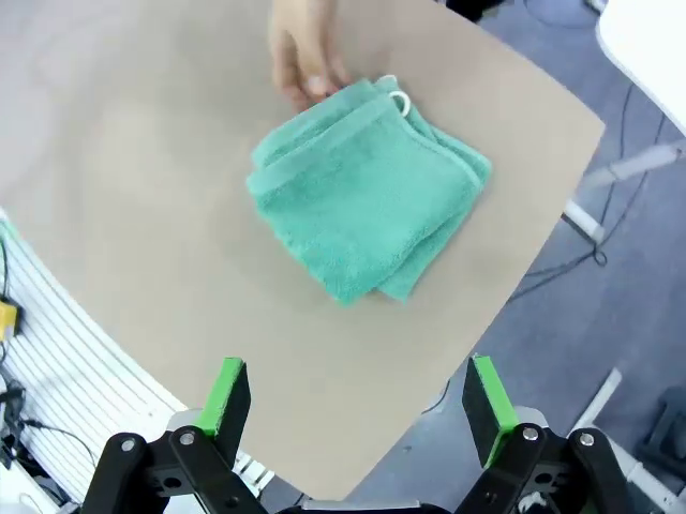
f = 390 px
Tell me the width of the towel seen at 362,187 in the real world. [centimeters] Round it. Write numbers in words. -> twenty centimetres
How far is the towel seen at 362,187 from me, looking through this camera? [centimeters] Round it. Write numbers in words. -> thirty-nine centimetres
